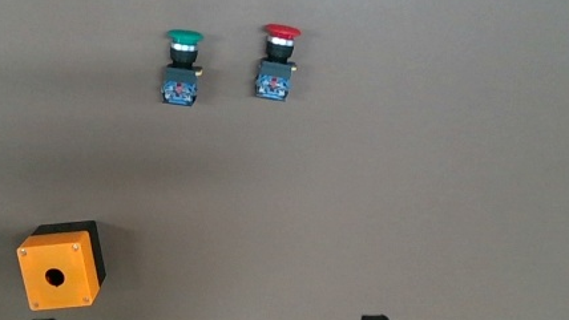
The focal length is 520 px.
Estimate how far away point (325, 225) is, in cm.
62.1
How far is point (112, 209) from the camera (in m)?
0.617
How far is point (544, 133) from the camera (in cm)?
59.3
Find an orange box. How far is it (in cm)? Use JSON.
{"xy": [61, 263], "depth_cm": 56.7}
